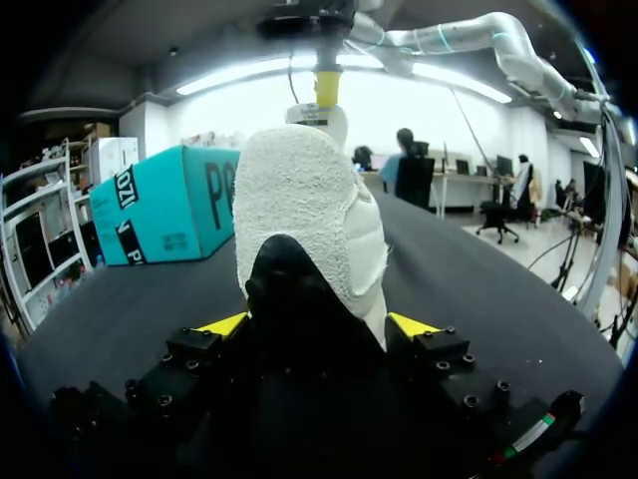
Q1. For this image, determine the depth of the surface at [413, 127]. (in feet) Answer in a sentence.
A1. From the viewpoint of this photo, the surface at [413, 127] is 8.9 feet away.

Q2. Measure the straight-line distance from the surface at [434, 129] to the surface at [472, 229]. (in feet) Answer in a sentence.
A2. The actual distance between the surface at [434, 129] and the surface at [472, 229] is close to 5.6 feet.

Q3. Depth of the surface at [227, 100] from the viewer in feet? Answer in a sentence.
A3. The camera sees the surface at [227, 100] at a depth of 8.3 feet.

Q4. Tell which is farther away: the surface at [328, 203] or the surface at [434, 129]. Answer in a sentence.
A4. From the camera's viewpoint, the farther of the surface at [328, 203] and the surface at [434, 129] is the surface at [434, 129].

